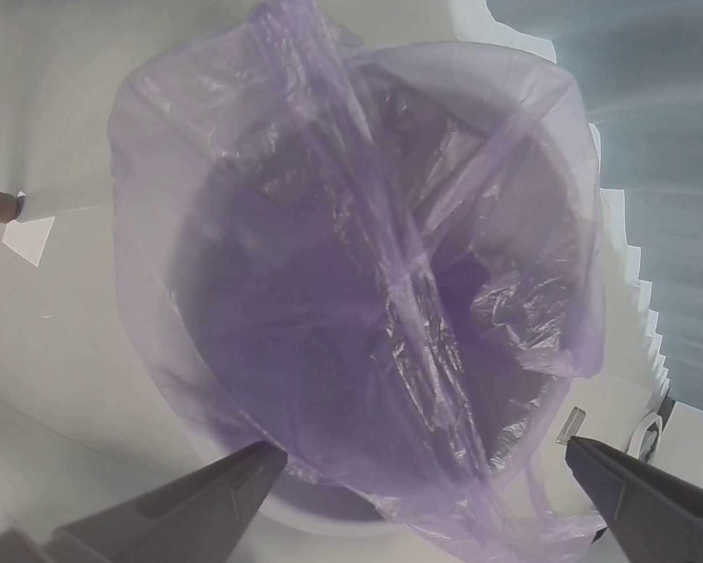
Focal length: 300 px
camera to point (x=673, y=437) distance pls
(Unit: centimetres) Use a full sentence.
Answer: From the viewpoint of this photo, point (x=673, y=437) is 101.1 centimetres away.
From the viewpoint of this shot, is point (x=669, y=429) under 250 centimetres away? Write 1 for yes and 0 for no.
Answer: 1
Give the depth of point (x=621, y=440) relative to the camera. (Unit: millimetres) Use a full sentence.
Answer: Looking through the camera, point (x=621, y=440) is about 932 millimetres away.
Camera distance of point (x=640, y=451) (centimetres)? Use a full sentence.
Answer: From the lens, point (x=640, y=451) is about 95.2 centimetres away.
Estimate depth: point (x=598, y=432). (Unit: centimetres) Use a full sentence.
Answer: The distance from the camera to point (x=598, y=432) is 76.7 centimetres.
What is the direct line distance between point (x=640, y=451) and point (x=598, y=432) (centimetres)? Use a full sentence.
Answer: The straight-line distance between point (x=640, y=451) and point (x=598, y=432) is 70.9 centimetres.
